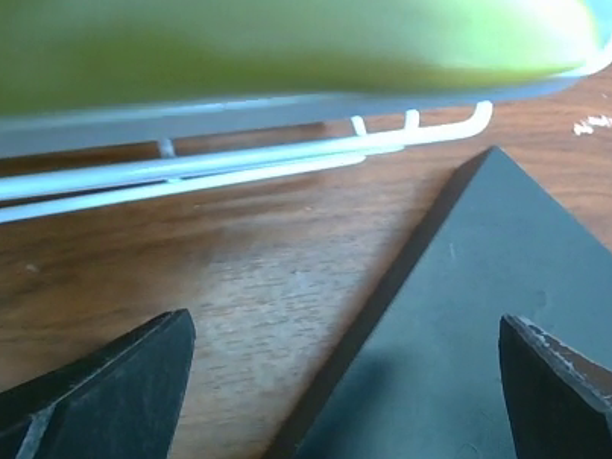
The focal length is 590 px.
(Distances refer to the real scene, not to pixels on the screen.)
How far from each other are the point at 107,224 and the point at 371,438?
102mm

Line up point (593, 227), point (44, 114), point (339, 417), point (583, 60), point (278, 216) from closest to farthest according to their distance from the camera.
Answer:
1. point (44, 114)
2. point (583, 60)
3. point (339, 417)
4. point (278, 216)
5. point (593, 227)

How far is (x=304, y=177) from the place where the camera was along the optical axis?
0.688ft

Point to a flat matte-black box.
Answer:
[489,347]

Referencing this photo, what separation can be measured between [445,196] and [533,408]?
0.356 ft

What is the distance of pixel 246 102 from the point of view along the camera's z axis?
83 mm

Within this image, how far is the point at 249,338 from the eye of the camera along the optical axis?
0.192 meters

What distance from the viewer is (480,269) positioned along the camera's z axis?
0.194 meters

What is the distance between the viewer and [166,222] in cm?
19.2

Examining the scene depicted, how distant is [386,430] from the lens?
0.566 ft

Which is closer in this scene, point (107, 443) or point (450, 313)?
point (107, 443)

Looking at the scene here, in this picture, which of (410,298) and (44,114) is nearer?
(44,114)

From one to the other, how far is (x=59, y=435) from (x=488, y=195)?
155 mm

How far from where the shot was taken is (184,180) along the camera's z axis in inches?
7.68

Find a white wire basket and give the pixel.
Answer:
[337,149]

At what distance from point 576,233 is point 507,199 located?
31mm

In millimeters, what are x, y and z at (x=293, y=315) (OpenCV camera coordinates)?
(-4, 28, 198)

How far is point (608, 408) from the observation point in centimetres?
8.3

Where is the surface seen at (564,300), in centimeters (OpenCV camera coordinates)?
(9.2, 2.5, 20.1)
